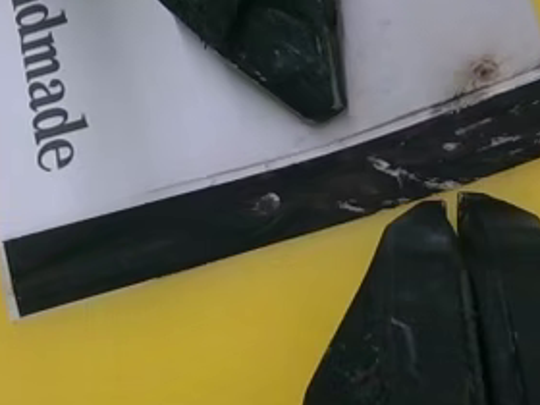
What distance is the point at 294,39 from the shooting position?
10.3 cm

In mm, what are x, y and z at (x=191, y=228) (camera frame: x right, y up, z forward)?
(-10, -3, 107)

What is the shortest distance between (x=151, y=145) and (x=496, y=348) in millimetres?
61

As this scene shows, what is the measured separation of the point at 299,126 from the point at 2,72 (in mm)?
51

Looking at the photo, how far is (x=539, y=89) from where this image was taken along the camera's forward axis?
99mm

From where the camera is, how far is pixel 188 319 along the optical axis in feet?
0.341

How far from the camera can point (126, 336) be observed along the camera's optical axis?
105 millimetres

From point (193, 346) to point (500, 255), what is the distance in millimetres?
44

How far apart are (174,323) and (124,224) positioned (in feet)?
0.052

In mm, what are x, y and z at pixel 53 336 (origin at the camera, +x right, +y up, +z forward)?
(-29, -18, 108)

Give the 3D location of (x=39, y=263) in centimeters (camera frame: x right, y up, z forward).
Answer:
(-3.2, -0.8, 11.3)

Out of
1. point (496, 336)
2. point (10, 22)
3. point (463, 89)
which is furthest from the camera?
point (10, 22)

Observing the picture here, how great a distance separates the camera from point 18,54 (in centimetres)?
12.4

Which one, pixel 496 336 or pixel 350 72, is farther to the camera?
pixel 350 72

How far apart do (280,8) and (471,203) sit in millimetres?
37

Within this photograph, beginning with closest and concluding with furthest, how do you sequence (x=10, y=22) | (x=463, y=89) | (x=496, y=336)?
(x=496, y=336) → (x=463, y=89) → (x=10, y=22)

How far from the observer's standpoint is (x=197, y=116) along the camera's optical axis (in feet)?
0.358

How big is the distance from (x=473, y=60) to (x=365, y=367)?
5.1 centimetres

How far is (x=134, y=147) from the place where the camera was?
0.111 meters

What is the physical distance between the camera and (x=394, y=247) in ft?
0.271

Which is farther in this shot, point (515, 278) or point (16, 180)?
point (16, 180)

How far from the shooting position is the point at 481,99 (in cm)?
10.0
